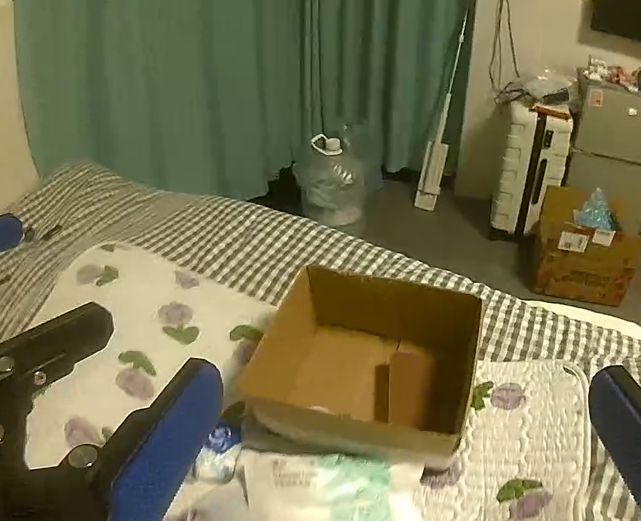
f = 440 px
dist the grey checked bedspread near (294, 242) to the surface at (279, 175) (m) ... 1.69
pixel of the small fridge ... (616, 142)
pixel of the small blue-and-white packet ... (216, 449)
